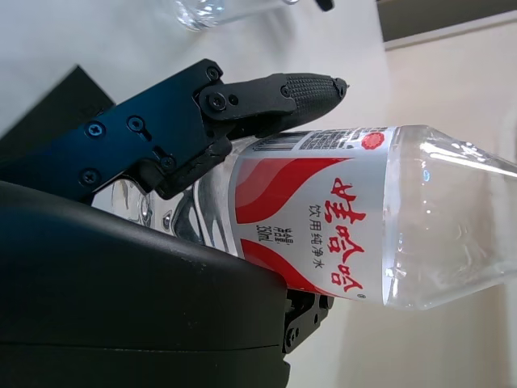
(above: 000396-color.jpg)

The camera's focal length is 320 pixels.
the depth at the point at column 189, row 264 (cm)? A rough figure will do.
7 centimeters

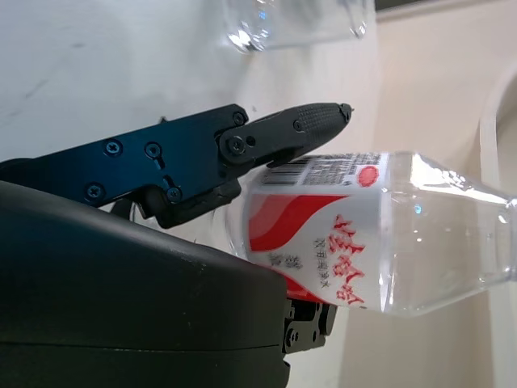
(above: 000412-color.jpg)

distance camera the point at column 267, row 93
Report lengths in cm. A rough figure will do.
28 centimeters

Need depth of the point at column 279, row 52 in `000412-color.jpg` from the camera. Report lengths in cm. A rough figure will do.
29 centimeters

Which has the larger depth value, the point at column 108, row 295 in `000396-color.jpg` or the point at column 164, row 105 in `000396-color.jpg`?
the point at column 164, row 105 in `000396-color.jpg`

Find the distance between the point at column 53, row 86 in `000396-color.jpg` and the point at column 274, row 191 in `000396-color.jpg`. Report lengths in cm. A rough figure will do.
16 centimeters

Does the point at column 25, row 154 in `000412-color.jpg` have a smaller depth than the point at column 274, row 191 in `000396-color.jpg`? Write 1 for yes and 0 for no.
0

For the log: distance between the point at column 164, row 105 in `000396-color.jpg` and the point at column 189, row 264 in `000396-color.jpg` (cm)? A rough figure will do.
4 centimeters

